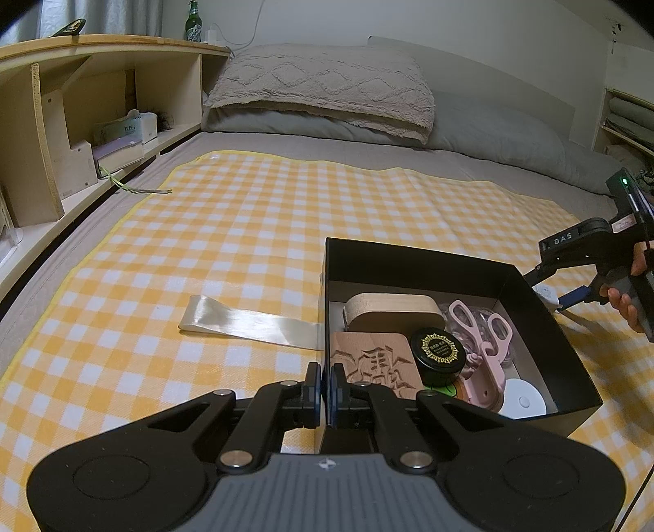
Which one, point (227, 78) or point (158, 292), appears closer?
point (158, 292)

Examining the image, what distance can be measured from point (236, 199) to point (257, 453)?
433mm

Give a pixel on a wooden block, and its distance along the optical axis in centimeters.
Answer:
[393, 311], 22.5 centimeters

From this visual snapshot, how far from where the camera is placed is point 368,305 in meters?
0.228

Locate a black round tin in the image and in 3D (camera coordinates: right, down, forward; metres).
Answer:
(437, 352), at (0.083, 0.040, 0.212)

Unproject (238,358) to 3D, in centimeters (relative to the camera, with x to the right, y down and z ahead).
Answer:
(-6.4, 4.4, 21.6)

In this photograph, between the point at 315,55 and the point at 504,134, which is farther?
the point at 504,134

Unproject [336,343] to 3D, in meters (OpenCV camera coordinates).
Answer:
(0.008, 0.031, 0.207)

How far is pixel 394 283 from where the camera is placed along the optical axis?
10.79 inches

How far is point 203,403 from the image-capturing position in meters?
0.083

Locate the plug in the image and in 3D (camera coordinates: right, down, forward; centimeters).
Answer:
(546, 293), at (26.7, -0.6, 29.9)

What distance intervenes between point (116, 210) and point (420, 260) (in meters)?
0.428

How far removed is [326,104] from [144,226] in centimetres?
66.1

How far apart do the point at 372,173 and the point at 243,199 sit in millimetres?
310

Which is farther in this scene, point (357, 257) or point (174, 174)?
point (174, 174)

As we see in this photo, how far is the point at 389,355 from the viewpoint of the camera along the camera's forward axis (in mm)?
204

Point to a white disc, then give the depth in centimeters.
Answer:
(523, 403), 18.9 centimeters

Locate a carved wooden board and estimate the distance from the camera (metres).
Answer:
(374, 364), 0.196 metres

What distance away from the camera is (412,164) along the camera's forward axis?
695 millimetres

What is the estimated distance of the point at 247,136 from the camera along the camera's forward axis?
74.7cm

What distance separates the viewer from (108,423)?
0.492 feet

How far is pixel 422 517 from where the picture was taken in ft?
0.137

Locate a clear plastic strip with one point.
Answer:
[249, 323]
